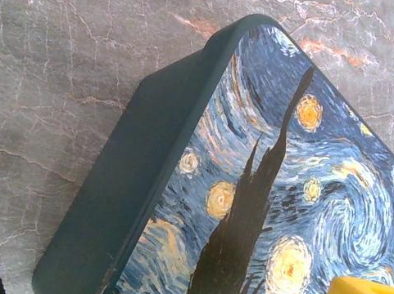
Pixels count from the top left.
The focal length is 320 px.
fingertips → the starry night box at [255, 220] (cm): 3.6
